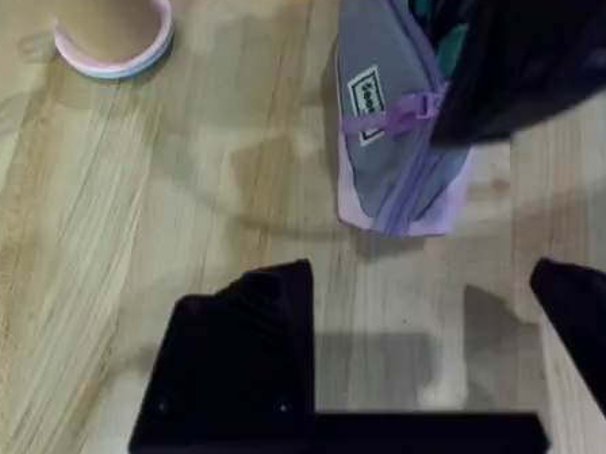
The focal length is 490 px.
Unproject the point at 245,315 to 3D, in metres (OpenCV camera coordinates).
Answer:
(-0.015, 0.024, 0.131)

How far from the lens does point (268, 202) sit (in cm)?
30.8

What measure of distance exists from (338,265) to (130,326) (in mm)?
126

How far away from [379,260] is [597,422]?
14.6 cm

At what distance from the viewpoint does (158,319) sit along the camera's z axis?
0.29m

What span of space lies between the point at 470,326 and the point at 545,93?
19.4 centimetres

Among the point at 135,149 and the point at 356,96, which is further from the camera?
the point at 135,149

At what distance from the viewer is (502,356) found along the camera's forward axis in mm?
273

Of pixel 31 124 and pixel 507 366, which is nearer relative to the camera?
pixel 507 366

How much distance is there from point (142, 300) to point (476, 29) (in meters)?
0.24

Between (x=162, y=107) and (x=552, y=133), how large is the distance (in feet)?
0.84

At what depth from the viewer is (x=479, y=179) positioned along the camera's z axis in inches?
12.12

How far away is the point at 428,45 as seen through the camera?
0.755 feet

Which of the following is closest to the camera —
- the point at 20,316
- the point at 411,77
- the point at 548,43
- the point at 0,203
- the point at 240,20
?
the point at 548,43

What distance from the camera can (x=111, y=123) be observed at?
1.079 feet

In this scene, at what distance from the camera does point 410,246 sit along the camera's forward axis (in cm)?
29.5

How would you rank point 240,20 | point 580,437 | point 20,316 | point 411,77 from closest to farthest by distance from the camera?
1. point 411,77
2. point 580,437
3. point 20,316
4. point 240,20

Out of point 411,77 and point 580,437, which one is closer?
point 411,77

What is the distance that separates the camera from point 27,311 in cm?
29.1

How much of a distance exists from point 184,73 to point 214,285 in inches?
5.89

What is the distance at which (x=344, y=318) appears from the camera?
0.28 m

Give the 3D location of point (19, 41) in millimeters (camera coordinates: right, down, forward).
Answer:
(-199, -130, 352)

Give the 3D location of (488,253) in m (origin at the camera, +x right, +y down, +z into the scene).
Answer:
(0.111, 0.016, 0.292)
